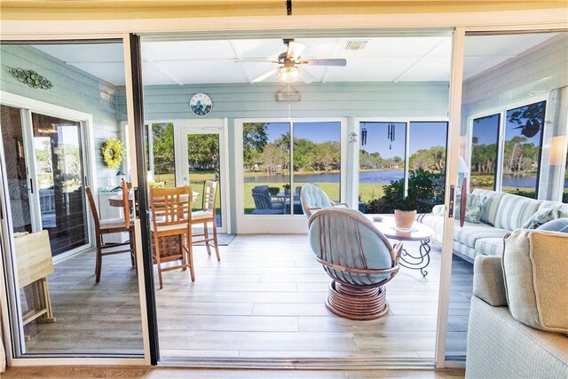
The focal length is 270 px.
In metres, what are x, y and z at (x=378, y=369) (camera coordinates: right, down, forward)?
(0.62, 1.18, 1.74)

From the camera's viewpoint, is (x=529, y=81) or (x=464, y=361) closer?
(x=464, y=361)

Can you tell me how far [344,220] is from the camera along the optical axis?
1.95 meters

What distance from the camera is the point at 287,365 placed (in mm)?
1772

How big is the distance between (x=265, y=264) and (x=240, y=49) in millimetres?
2785

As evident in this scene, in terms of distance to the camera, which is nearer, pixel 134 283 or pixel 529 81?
pixel 529 81

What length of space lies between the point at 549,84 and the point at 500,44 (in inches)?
27.1

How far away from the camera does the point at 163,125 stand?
5016 mm

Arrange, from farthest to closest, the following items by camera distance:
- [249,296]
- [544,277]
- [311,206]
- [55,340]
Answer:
[311,206] > [249,296] > [55,340] > [544,277]

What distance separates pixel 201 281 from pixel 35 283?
1.43 meters

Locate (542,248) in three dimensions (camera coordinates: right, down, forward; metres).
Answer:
(1.11, 0.26, 1.14)

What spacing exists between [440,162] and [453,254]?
12.5 feet

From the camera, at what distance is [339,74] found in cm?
435

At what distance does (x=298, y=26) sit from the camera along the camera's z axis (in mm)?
1571

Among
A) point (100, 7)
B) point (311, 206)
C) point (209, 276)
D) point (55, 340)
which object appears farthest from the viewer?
point (311, 206)

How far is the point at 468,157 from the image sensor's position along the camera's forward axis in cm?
182

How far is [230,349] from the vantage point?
6.34 ft

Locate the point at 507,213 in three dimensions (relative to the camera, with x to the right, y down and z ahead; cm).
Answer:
(188, 20, 223)

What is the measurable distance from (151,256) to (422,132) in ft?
16.2

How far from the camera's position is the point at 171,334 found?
2121mm

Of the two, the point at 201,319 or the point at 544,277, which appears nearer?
the point at 544,277

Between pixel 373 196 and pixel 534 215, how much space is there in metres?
3.01

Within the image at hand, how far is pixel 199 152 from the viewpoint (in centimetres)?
507
